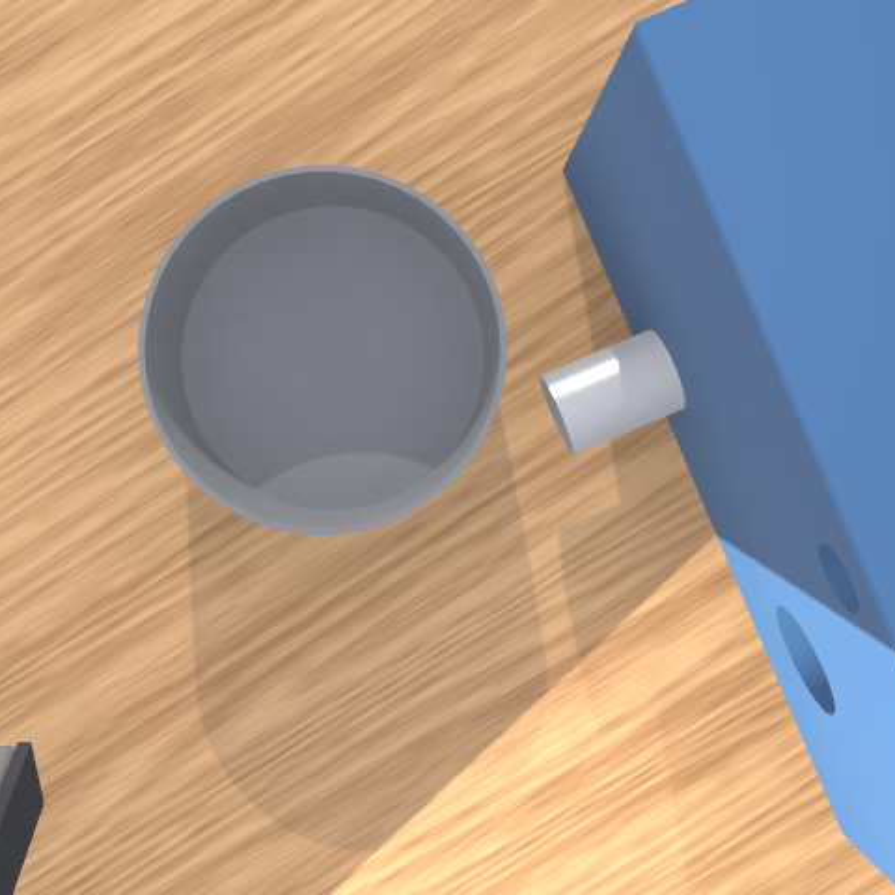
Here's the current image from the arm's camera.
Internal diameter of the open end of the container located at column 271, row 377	6.3 cm
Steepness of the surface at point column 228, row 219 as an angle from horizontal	85 degrees
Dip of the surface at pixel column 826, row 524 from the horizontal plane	90 degrees
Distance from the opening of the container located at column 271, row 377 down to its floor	2.2 cm
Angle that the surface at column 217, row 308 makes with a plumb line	90 degrees
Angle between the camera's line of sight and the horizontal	89 degrees
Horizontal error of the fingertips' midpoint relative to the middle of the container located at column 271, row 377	5.8 cm
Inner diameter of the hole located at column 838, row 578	1.1 cm
